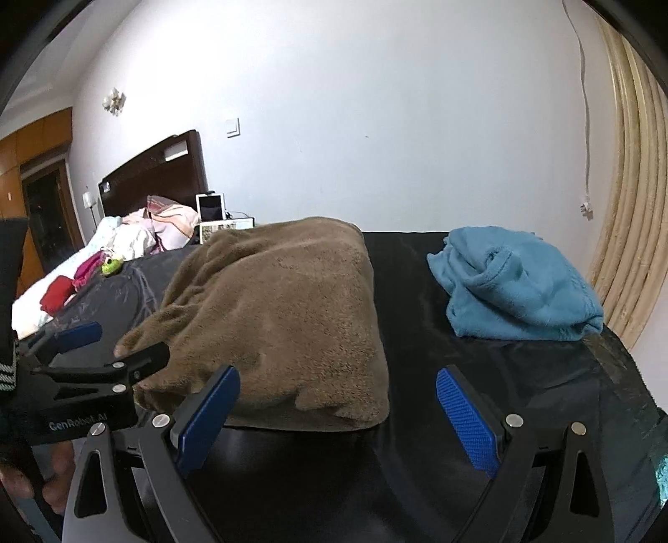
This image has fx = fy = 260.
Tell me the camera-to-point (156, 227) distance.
1224mm
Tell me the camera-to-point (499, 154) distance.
671mm
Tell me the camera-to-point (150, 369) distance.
111mm
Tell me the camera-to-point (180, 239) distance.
1042mm
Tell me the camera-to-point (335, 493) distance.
143mm
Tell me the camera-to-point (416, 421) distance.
189mm
